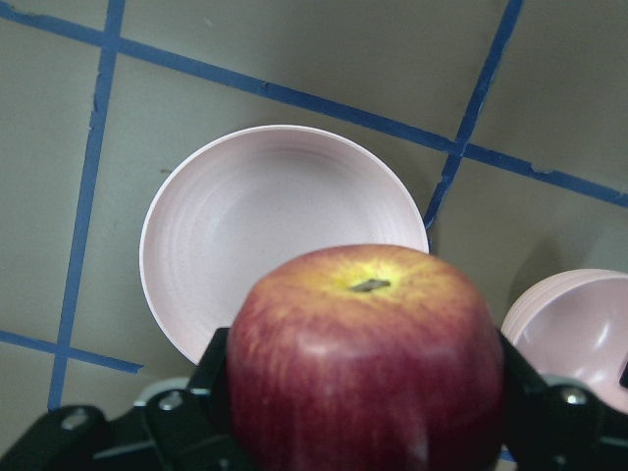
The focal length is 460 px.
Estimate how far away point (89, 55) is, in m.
0.292
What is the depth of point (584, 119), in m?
0.310
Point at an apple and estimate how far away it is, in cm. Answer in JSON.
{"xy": [365, 357], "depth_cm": 10.9}
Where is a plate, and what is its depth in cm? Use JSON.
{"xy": [267, 195], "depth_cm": 31.7}
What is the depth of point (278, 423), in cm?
11.1
